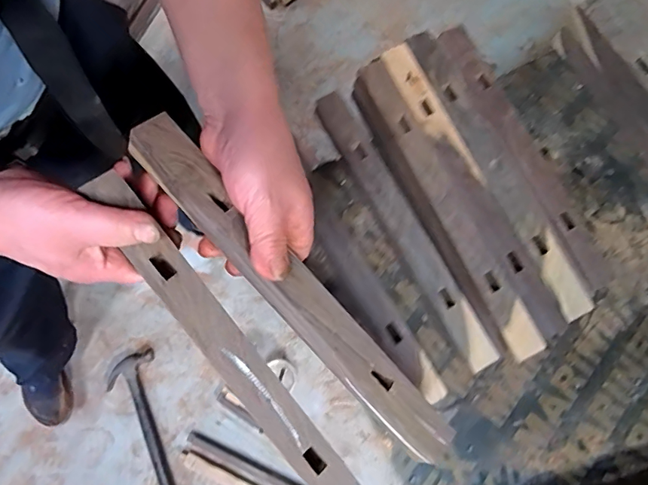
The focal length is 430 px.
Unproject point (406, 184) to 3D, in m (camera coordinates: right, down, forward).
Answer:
(0.087, -0.062, 0.452)

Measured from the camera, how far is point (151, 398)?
110.9 cm

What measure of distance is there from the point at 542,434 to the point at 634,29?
45.2cm

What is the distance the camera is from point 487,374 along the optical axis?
44.7 centimetres

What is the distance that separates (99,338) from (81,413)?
0.187 m

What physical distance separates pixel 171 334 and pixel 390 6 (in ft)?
3.991

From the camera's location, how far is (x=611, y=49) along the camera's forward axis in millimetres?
471

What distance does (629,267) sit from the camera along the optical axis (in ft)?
1.563

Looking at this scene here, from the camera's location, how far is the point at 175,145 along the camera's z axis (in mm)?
308

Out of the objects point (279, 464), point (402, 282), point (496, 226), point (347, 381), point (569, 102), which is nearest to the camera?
point (347, 381)

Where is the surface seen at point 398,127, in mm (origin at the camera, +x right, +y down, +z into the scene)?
(76, -117, 438)

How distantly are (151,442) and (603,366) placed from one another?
1.040 m

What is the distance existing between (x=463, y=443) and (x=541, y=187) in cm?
27.9

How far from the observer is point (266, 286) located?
12.43 inches

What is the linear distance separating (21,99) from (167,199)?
0.144 meters

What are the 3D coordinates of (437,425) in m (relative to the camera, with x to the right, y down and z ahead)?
(0.087, 0.141, 0.331)

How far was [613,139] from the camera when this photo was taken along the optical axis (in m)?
0.505

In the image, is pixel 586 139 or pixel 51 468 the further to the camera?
pixel 51 468

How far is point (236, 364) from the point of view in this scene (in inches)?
12.08

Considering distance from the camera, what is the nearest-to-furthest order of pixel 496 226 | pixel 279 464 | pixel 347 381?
pixel 347 381, pixel 496 226, pixel 279 464

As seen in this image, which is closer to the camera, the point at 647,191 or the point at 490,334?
the point at 490,334

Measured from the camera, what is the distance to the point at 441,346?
452mm

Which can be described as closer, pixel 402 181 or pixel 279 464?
pixel 402 181
